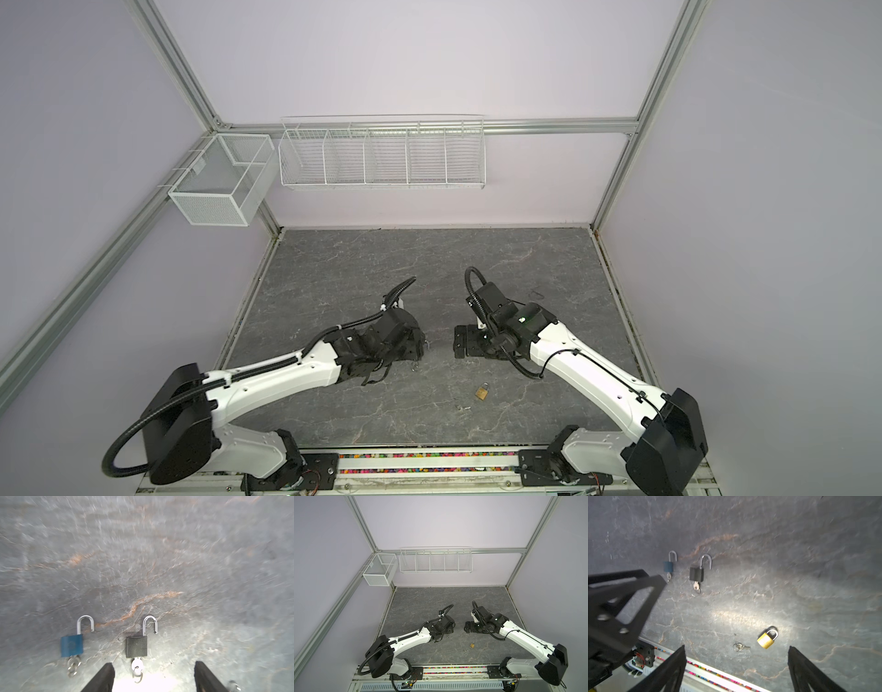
Say how far the tool tip is from the blue padlock at pixel [72, 646]. (Unit: cm) 12.4
What distance separates the black padlock at pixel [136, 646] from the camera, in cm? 18.0
Relative to where the hand is now, is the black padlock at pixel [136, 646] left or right? left
